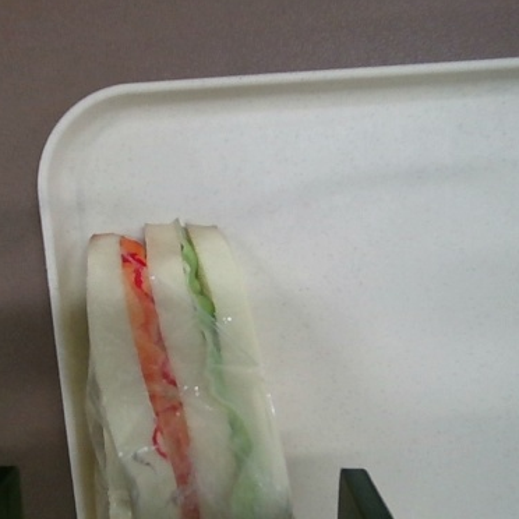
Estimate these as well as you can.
- find the forward offset of the cream tray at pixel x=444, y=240 from the fingertips along the approach axis
- Approximately 4.6 cm.
- Can you tell me how I should move the hand, sideways, vertically and forward or back, to get to the sandwich?
- That's 0.2 cm right, 2.0 cm up and 1.8 cm back.
- vertical distance from gripper axis to the cream tray (tool frame)?
- Target offset 6.9 cm up.
